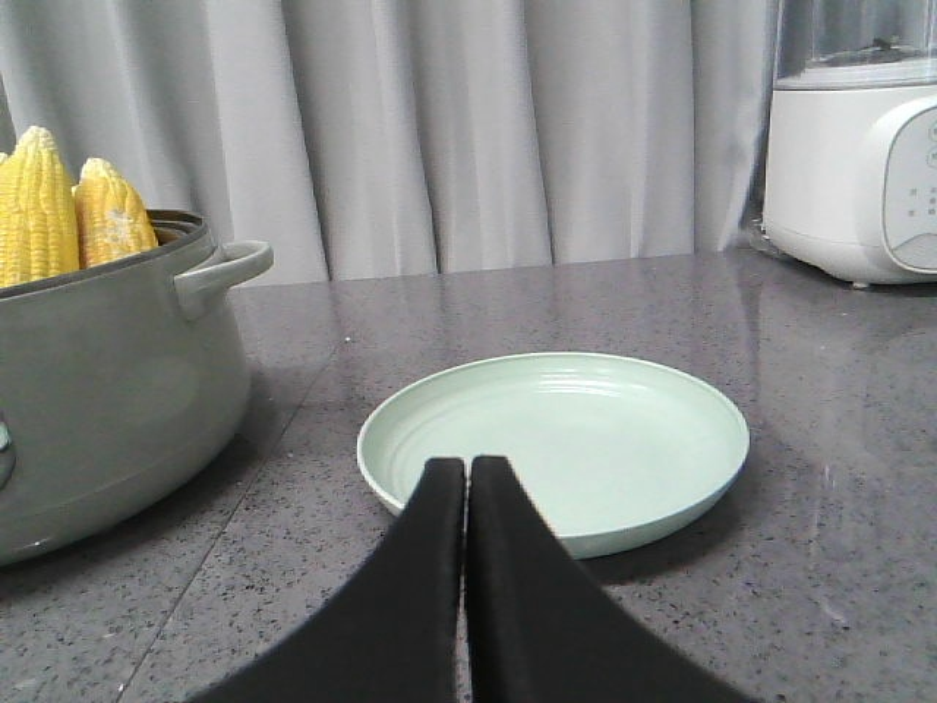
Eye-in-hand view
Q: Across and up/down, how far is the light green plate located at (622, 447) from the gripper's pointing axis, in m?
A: Go 0.086 m right and 0.128 m down.
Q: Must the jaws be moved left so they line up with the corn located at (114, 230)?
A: Yes.
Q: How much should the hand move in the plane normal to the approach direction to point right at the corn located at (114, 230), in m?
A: Move 0.204 m left and 0.029 m down.
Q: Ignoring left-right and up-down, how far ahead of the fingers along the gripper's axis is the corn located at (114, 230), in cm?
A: 32.3 cm in the pointing direction.
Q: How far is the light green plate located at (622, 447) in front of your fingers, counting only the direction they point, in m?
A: About 0.240 m along the axis.
